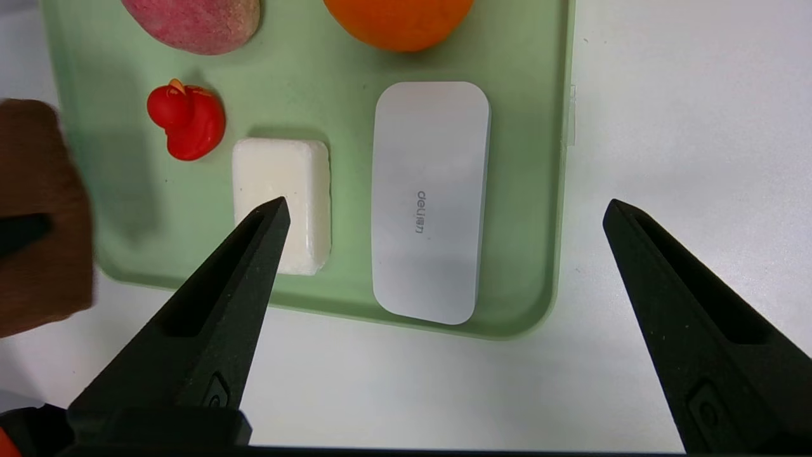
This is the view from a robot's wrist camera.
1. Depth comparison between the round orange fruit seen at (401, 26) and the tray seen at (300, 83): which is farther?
The tray
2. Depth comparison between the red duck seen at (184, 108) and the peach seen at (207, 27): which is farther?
The red duck
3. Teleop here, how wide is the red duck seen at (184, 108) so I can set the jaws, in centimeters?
3.9 cm
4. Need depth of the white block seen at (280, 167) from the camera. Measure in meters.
0.249 m
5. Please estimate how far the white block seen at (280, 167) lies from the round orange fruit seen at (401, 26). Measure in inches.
4.5 in
